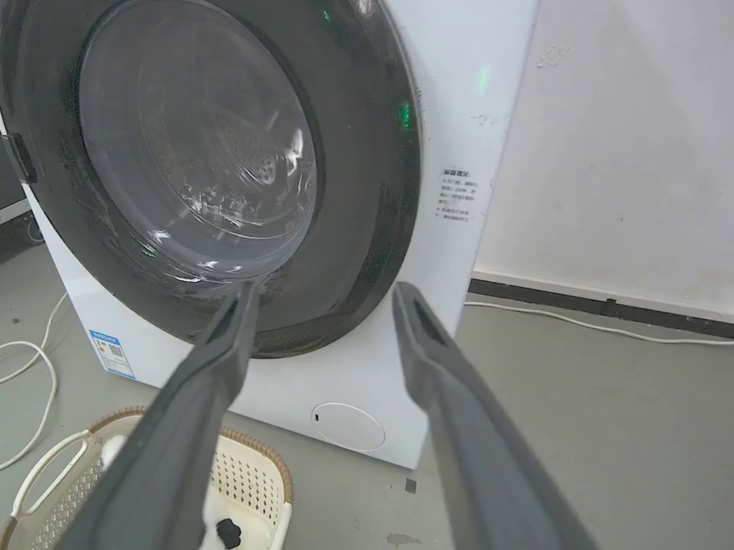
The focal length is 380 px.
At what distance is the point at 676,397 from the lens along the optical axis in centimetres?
77.5

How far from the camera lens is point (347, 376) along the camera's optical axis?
500 mm

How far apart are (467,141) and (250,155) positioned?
0.228 metres

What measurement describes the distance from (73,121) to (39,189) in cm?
10.1

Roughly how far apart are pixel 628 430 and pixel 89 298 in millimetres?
946

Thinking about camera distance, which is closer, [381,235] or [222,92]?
[381,235]

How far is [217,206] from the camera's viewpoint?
45.1 cm

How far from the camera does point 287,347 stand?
1.387 ft

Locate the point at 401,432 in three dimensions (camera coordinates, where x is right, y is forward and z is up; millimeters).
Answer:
(47, 536, -220)

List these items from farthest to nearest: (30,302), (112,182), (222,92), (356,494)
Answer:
(30,302) → (356,494) → (112,182) → (222,92)

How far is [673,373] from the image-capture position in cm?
82.8

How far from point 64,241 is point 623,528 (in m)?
0.878

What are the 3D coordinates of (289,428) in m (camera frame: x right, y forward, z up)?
(-0.127, 0.607, -0.252)

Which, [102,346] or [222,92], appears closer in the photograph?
[222,92]

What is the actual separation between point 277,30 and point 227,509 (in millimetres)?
570

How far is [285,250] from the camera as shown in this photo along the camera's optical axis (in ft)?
1.406

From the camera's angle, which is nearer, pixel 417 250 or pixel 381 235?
pixel 381 235

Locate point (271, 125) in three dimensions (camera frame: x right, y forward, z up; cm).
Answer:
(-9.7, 36.8, 15.1)

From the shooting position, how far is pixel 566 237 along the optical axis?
0.879m

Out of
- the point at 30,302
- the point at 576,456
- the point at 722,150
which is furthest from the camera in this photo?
the point at 30,302

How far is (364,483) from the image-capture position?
588mm

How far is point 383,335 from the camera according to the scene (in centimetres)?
44.3

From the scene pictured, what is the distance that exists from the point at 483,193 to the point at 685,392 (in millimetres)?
755
